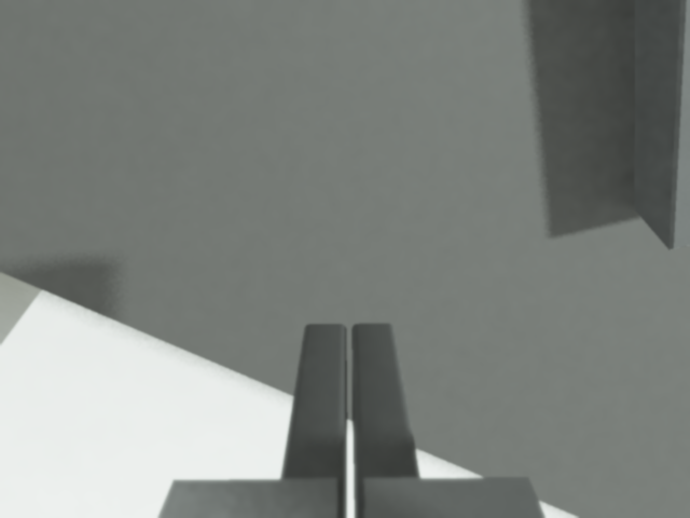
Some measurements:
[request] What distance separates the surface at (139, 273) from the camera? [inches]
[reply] ~7.2 in
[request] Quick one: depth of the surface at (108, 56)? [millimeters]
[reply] ~143 mm
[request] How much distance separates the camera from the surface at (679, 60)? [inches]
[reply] ~4.8 in
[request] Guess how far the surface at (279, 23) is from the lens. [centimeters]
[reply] ~13.8 cm
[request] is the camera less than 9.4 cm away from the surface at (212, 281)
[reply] no
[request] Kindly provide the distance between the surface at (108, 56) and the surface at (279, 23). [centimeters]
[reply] ~4.6 cm
